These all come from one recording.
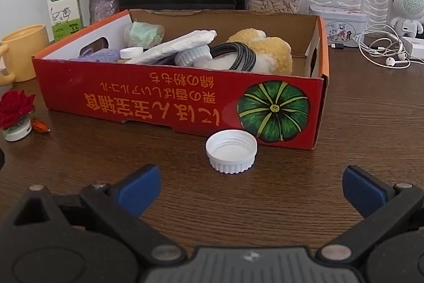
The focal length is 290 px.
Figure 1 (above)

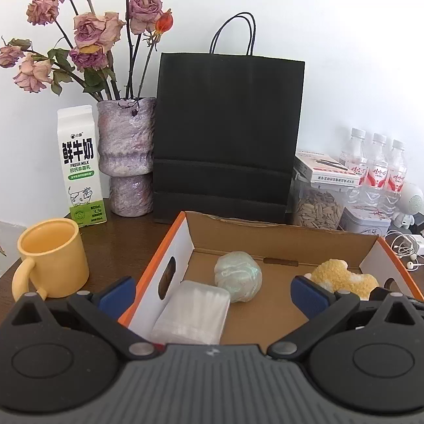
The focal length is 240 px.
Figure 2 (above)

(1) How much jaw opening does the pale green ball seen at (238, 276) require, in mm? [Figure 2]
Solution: It's about 64 mm across.
